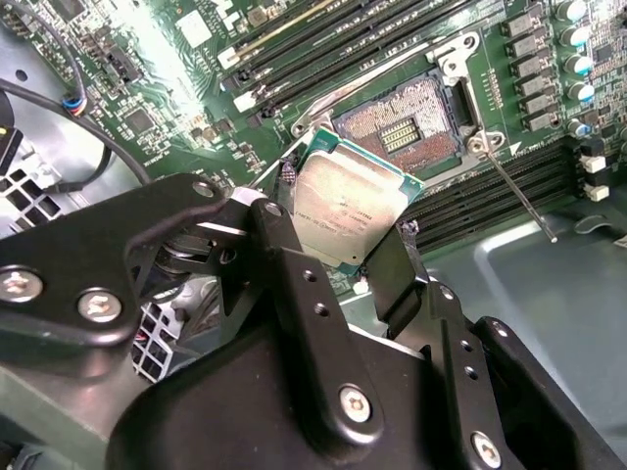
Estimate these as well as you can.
Q: Work out how far the spot at 446,61 is from the camera's viewpoint. (Unit: cm) Reply in plain English.
A: The photo places the spot at 446,61 at a depth of 18.7 centimeters.
Q: Work out which of the spot at 119,272 and the spot at 92,36 is closer to the camera. Reply in plain English.
A: Out of the spot at 119,272 and the spot at 92,36, closest to the camera is the spot at 119,272.
Q: How much is the distance from the spot at 119,272 to the spot at 96,456 in cm? Reply in plain English.
A: The spot at 119,272 and the spot at 96,456 sit about 2.9 centimeters from each other.
Q: How far from the spot at 446,61 is the spot at 265,352 in cm? Reply in plain English.
A: The distance separating the spot at 265,352 and the spot at 446,61 is roughly 17.3 centimeters.
Q: Where along the depth axis is the spot at 96,456, counting from the camera in cm? Reply in plain English.
A: The depth of the spot at 96,456 is 5.6 centimeters.
Q: Find the distance between the spot at 265,352 and the camera. (Unit: cm) Reply in plain English.
A: The distance between the lens and the spot at 265,352 is 7.2 centimeters.
Q: Give me the range from the camera to the spot at 594,349. (Unit: cm) Reply in plain English.
A: The spot at 594,349 appears at a camera distance of 17.3 centimeters.
